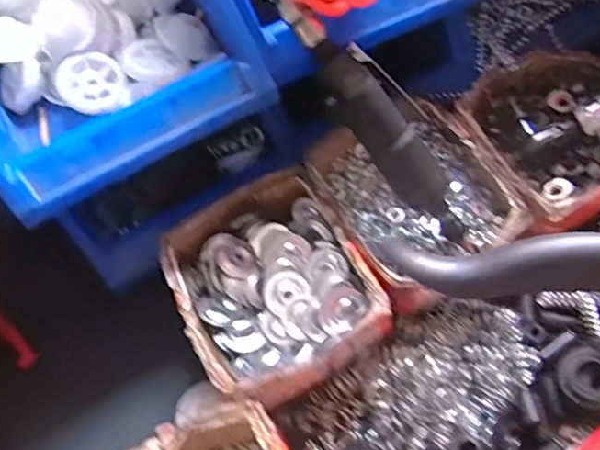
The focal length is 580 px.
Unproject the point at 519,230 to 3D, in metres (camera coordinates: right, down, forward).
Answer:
(0.169, 0.004, 0.430)

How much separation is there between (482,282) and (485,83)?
36.8 cm

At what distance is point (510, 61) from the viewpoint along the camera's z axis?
1.699ft

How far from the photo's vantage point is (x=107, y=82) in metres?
0.476

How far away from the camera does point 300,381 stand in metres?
0.414

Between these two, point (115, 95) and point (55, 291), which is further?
point (55, 291)

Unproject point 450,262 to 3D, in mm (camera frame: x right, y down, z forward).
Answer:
(55, 14, 206)

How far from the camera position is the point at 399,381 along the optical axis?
44.5 centimetres

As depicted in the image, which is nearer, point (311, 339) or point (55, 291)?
point (311, 339)

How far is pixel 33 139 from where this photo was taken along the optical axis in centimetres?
48.1

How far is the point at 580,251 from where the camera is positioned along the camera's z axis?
19.4 cm

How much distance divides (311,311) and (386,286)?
0.067 meters

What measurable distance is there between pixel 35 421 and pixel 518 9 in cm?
60.4

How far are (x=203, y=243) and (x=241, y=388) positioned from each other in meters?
0.137

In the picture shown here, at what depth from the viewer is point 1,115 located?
1.526 feet

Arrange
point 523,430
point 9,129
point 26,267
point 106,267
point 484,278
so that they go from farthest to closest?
point 26,267
point 106,267
point 9,129
point 523,430
point 484,278

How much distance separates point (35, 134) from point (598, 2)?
539 millimetres

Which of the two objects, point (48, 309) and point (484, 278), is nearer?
point (484, 278)

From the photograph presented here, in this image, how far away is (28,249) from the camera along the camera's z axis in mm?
584

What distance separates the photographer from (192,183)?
547 millimetres

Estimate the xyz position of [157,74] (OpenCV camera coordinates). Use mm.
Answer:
(-108, -115, 460)

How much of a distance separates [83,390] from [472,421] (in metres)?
0.376

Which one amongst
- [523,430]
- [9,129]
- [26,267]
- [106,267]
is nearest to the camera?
[523,430]
